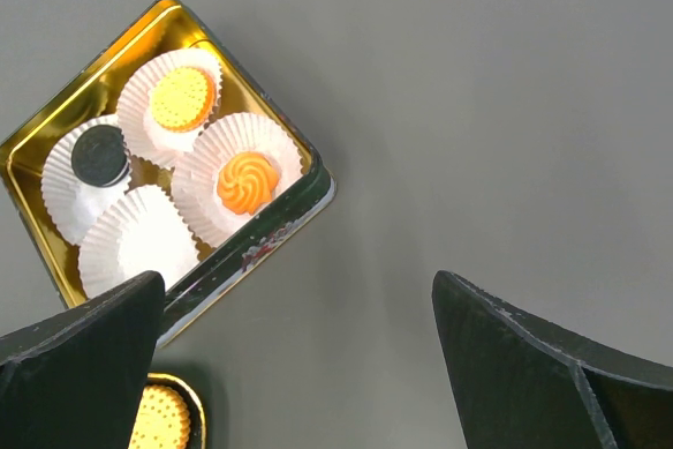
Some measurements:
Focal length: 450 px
Q1. Could you work out how far sideways the hand needs to shift to line up with the dark round cookie @ (99, 164) (inches)?
A1. left 5.9 in

Q2. What left-right shift would put the TCP in line with the gold tin @ (168, 25) (inches)?
A2. left 3.7 in

Q3. How deep is the gold tin @ (168, 25) relative to the fingertips, in the gripper's pointing direction (inches)?
A3. 8.9 in

Q4. if the hand moves 3 in straight ahead, does it still fall short of the dark round cookie @ (99, 164)
(Y/N)
A4. Y

